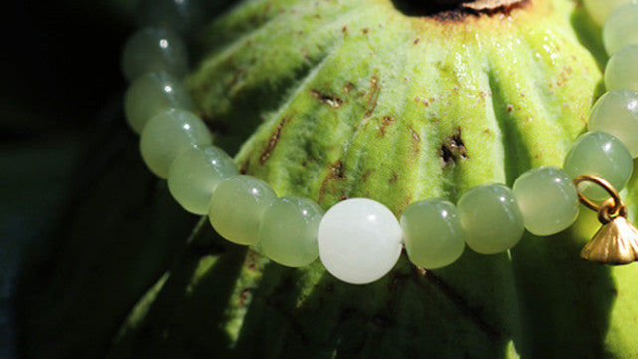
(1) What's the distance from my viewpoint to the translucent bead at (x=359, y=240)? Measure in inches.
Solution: approximately 6.8 inches
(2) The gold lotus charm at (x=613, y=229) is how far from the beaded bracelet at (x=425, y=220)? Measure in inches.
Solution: approximately 0.8 inches
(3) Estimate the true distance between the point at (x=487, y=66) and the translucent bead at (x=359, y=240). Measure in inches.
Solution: approximately 1.1 inches
